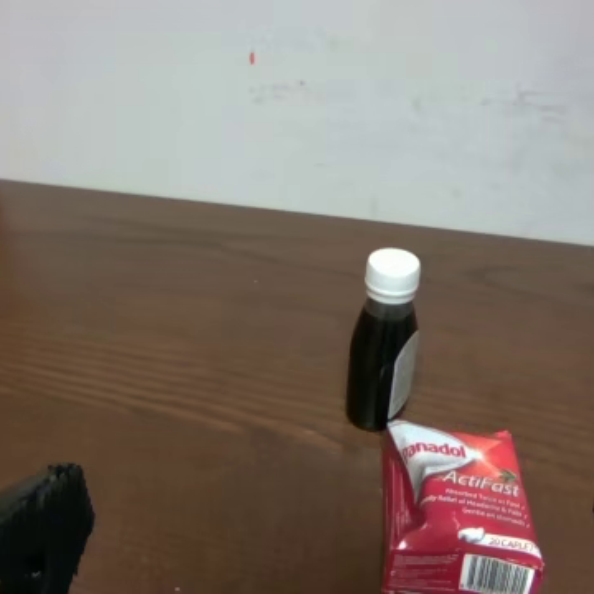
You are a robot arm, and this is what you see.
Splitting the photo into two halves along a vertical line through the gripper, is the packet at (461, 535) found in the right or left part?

Right

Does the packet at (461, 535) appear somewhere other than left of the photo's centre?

Yes

